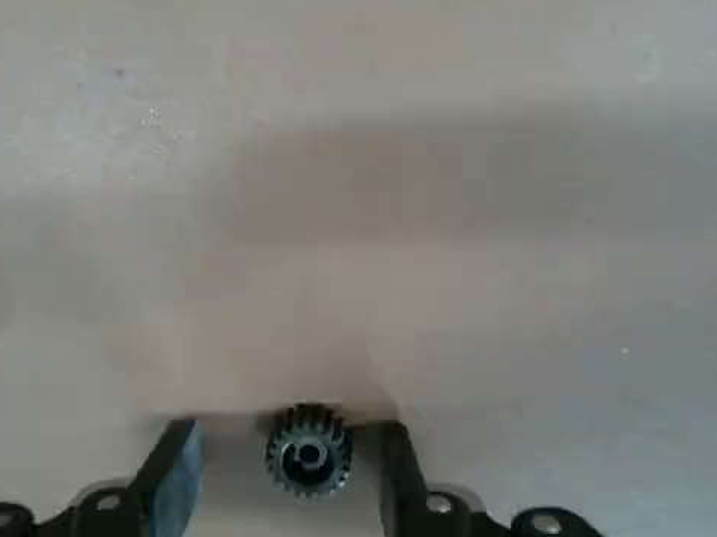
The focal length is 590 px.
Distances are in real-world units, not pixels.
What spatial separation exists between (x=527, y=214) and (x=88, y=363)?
0.391 ft

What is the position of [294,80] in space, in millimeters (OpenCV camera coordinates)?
(-15, -45, 137)

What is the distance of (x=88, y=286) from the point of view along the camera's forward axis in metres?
0.15

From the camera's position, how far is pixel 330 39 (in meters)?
0.14

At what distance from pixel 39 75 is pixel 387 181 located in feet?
0.29

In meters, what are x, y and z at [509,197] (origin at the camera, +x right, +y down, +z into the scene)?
(0.036, -0.017, 0.144)

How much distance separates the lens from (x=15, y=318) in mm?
148

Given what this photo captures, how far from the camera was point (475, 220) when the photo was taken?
0.474ft

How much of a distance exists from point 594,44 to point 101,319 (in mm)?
138

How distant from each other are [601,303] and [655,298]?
1.3 centimetres

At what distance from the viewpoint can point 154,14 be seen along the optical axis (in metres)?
0.13

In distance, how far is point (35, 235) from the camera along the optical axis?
144 millimetres

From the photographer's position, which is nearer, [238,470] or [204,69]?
[204,69]

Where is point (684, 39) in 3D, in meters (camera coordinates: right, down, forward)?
(0.074, -0.052, 0.137)

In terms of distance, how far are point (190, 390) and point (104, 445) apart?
0.098 feet

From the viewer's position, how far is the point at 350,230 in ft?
0.47

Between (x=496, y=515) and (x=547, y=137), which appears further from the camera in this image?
(x=496, y=515)

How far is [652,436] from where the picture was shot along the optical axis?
0.16 metres

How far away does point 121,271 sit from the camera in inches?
5.74

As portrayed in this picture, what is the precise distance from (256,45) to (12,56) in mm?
60
